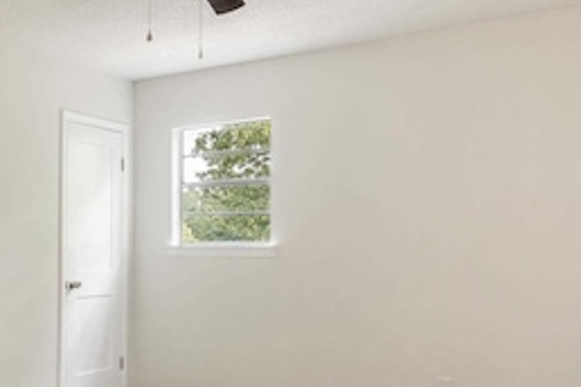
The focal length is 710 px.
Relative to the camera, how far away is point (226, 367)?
16.4 feet

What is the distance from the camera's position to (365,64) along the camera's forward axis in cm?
472

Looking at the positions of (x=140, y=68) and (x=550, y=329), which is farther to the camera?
(x=140, y=68)

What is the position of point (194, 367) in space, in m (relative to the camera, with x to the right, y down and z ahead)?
(-0.70, 1.28, 5.10)

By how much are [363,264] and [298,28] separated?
1506 millimetres

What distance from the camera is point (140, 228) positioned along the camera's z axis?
5.39m

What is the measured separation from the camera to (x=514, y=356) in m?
4.22

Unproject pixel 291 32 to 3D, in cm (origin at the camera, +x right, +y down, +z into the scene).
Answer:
(-2, -95, 441)

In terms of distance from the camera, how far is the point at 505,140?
4.34m

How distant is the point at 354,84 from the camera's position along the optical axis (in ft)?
15.6

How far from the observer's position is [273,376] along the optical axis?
4.83 m

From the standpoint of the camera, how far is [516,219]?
428 cm

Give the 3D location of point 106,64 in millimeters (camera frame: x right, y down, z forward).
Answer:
(-1305, -916, 4967)

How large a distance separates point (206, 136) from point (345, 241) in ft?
4.50

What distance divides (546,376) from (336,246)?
139 centimetres

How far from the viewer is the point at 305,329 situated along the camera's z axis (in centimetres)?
477

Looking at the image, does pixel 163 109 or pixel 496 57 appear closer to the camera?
pixel 496 57

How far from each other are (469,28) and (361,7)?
0.76 m

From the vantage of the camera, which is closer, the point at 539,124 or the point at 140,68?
the point at 539,124

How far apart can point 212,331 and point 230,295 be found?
30 cm

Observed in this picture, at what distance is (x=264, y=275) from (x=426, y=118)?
145cm
